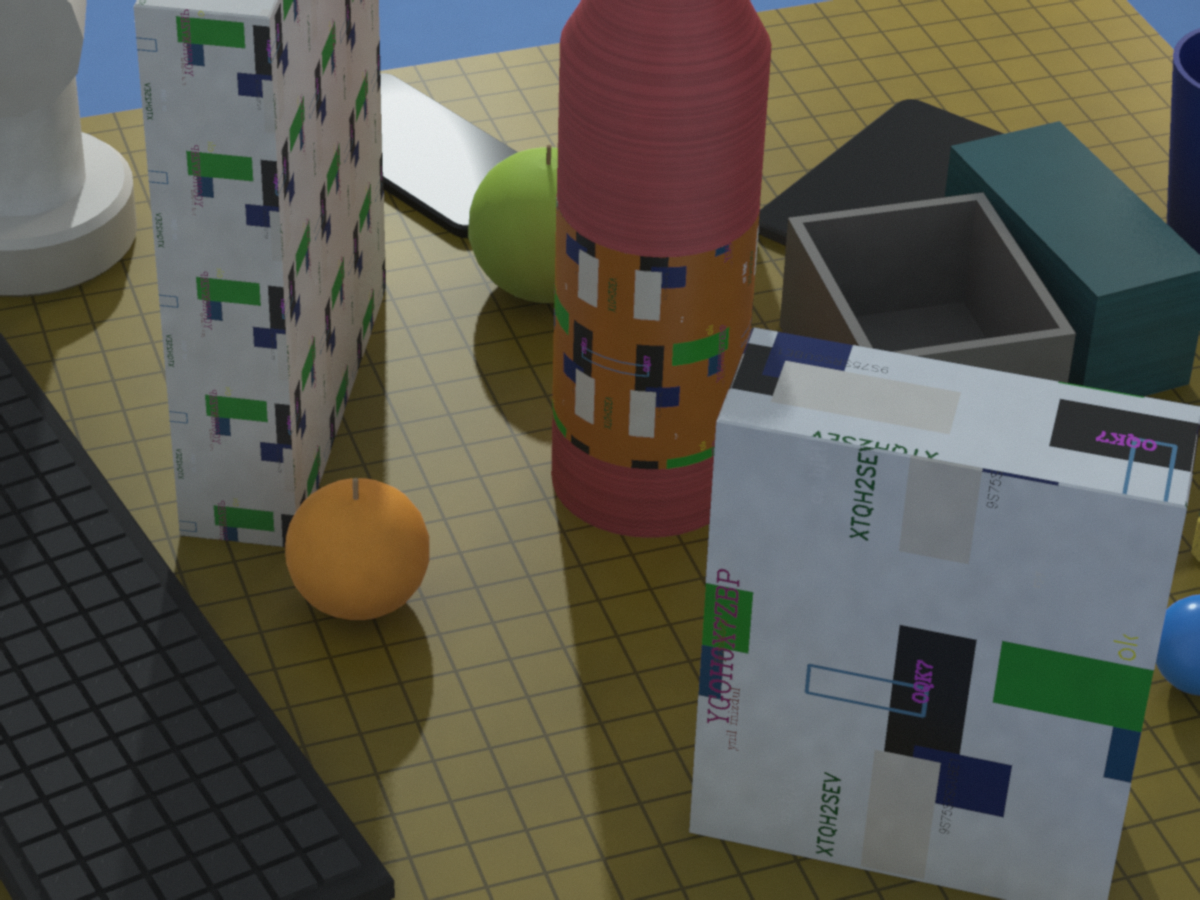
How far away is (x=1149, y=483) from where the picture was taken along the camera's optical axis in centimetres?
99.4

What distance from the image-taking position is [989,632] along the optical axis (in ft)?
3.42

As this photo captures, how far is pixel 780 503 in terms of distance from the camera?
1031 mm

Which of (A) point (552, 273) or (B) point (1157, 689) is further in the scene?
(A) point (552, 273)

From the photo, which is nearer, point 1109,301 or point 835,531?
point 835,531

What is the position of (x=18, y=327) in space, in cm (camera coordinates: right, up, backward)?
(-28.7, 6.0, -140.3)

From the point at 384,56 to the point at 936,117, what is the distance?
4.365ft

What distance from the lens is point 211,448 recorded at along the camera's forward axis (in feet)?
4.10

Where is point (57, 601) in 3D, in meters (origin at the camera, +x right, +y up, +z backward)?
(-0.233, -0.065, -1.222)

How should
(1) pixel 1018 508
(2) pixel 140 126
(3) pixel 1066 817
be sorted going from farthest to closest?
(2) pixel 140 126 → (3) pixel 1066 817 → (1) pixel 1018 508

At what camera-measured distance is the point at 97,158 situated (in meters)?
1.46

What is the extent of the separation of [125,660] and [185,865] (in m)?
0.12

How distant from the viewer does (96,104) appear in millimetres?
2731

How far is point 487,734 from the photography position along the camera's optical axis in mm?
1190

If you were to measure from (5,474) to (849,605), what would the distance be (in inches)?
17.08

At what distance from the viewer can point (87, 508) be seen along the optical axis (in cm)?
127.1

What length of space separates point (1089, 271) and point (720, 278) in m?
0.22

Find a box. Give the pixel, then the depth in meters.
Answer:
(261, 242), 1.175 meters
